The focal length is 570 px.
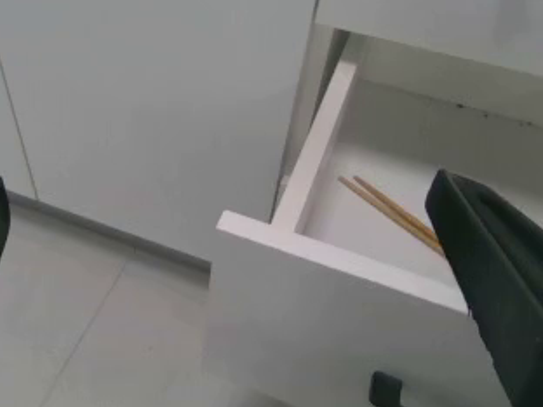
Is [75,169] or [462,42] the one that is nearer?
[462,42]

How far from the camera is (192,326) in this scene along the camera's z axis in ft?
2.778

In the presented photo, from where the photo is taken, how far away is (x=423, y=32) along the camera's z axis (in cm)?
49.8

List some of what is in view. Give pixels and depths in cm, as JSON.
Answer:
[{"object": "cabinet doors", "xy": [129, 20], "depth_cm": 56.7}, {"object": "chopsticks", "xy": [388, 213], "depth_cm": 60.5}]

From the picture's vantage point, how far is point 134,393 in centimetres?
77.3

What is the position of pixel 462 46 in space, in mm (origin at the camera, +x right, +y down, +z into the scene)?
(148, -127, 499)

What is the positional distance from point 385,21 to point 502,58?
9.5 centimetres

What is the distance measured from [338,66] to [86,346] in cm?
53.2

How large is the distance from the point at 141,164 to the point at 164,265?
234mm

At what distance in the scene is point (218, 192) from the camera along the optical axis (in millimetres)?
710

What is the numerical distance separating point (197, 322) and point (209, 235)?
158mm

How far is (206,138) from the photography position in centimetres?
65.3

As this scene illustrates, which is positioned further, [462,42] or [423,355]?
[462,42]

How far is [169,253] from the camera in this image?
90.4 cm

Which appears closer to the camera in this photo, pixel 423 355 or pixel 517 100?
pixel 423 355

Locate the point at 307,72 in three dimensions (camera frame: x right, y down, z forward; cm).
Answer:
(2.9, -12.4, 56.1)

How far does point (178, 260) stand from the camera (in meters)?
0.909

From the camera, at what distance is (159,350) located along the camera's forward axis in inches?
32.13
